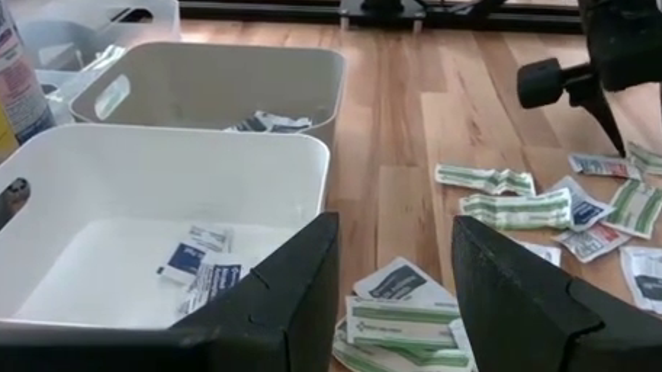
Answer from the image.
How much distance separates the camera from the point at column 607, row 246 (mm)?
331 mm
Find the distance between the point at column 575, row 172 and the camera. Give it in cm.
40.3 cm
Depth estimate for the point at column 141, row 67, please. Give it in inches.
16.9 in
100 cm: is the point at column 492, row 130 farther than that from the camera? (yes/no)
No
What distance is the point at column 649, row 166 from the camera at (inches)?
16.0 in
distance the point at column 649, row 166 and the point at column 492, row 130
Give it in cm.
14.3 cm
